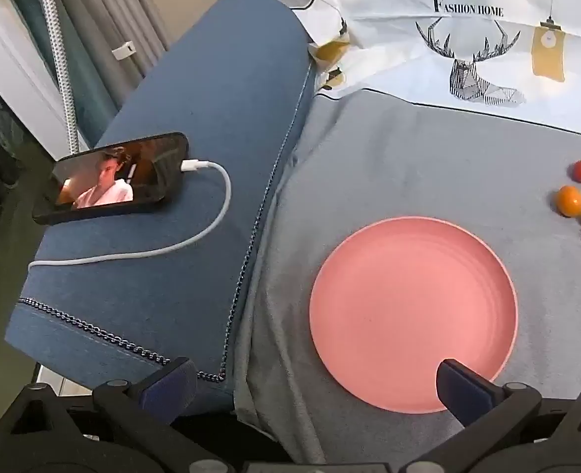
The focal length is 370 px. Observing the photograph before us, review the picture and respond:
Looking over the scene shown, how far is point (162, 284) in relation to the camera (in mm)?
271

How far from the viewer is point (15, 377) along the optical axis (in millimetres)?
835

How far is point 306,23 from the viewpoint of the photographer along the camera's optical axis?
0.510 m

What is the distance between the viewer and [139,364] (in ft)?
0.788

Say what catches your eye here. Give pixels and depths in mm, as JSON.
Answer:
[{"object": "phone", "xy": [113, 179], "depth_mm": 294}, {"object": "empty pink plate", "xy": [412, 313], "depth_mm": 334}, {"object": "blue cushion", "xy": [190, 219], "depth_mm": 294}]

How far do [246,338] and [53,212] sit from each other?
221mm

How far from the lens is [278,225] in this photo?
40.3cm

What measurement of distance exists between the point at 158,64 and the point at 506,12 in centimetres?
54.2

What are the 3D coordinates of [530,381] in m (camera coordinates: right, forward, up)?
(0.222, 0.271, -0.131)

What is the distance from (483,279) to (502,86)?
360 millimetres

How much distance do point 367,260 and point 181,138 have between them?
21.6cm

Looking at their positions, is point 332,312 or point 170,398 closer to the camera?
point 170,398

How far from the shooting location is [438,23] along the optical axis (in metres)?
0.528

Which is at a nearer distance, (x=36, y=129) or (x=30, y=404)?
(x=30, y=404)

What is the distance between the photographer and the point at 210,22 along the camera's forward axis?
482mm

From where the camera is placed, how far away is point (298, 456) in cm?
28.9

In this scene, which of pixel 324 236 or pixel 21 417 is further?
pixel 324 236

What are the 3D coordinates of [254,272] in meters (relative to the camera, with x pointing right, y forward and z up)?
(-0.038, 0.384, -0.037)
